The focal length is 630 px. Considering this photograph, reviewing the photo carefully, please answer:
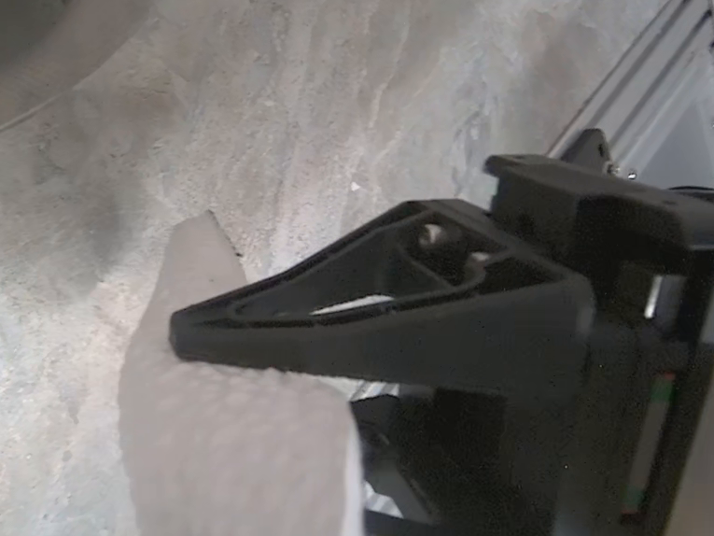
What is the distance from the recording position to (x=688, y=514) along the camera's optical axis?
6.07 inches

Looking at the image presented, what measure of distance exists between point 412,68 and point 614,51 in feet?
0.853

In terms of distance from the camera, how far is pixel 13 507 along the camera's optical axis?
0.847ft

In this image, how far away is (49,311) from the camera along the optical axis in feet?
0.852

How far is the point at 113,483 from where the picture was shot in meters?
0.296

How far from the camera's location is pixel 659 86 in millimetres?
665

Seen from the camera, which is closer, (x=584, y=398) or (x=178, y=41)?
(x=584, y=398)

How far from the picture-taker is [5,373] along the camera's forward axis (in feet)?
0.812

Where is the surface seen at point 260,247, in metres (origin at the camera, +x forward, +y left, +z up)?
(0.349, 0.055, 0.010)

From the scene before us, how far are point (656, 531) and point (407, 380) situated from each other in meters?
0.064

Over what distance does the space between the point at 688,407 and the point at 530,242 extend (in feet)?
0.135

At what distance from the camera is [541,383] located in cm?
14.0

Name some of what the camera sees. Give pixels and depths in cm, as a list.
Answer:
- stone-patterned table (406, 35): 41.7 cm

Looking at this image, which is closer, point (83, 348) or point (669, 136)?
point (83, 348)

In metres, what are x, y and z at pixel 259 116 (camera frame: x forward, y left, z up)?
(0.337, 0.054, 0.076)

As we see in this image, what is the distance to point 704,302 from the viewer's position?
148mm

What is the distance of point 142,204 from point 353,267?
17.8cm

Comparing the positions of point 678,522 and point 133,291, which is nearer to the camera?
point 678,522
